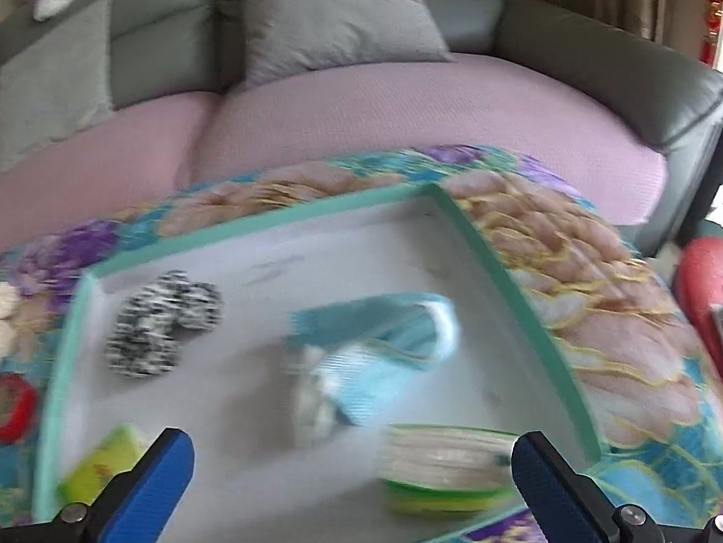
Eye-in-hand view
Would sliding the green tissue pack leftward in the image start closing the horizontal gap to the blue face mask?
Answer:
no
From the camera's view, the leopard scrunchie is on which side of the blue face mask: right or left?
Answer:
left
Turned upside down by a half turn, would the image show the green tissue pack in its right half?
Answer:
yes
